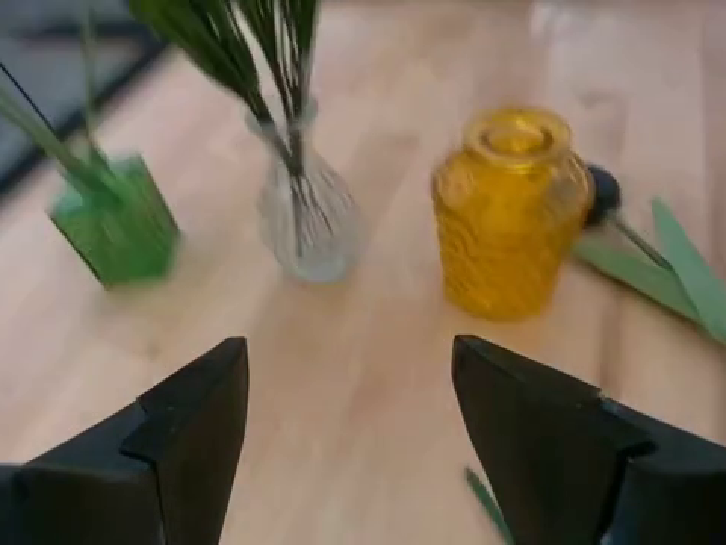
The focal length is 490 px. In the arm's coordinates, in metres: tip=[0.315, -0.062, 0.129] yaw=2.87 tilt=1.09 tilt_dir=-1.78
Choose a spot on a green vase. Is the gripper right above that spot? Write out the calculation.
Green vase: at (114, 221)
Going straight down, the gripper lands at: (369, 534)
Gap right in the picture ≈ -0.139 m
Gap up in the picture ≈ 0.170 m
Picture right, in the arm's axes = (cos(yaw), sin(yaw)) = (cos(2.87), sin(2.87)) = (-0.963, 0.268)
Picture up, in the arm's axes = (-sin(yaw), cos(yaw)) = (-0.268, -0.963)
Move = gap right × picture right + gap up × picture up = -0.139 × (-0.963, 0.268) + 0.170 × (-0.268, -0.963) = (0.088, -0.201) m
Goal = tip + move = (0.315, -0.062) + (0.088, -0.201) = (0.403, -0.263) m
Length of the move = √(0.088² + (-0.201)²) = 0.219 m
Lined up (within 0.02 m)? 0.219 ≥ 0.02, so no
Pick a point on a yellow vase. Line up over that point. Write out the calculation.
Yellow vase: at (511, 183)
Going straight down, the gripper lands at: (369, 534)
Gap right in the picture ≈ 0.076 m
Gap up in the picture ≈ 0.114 m
Picture right, in the arm's axes = (cos(yaw), sin(yaw)) = (cos(2.87), sin(2.87)) = (-0.963, 0.268)
Picture up, in the arm's axes = (-sin(yaw), cos(yaw)) = (-0.268, -0.963)
Move = gap right × picture right + gap up × picture up = 0.076 × (-0.963, 0.268) + 0.114 × (-0.268, -0.963) = (-0.104, -0.089) m
Goal = tip + move = (0.315, -0.062) + (-0.104, -0.089) = (0.211, -0.151) m
Length of the move = √((-0.104)² + (-0.089)²) = 0.137 m
Lined up before the move (within 0.02 m)? 0.137 ≥ 0.02, so no
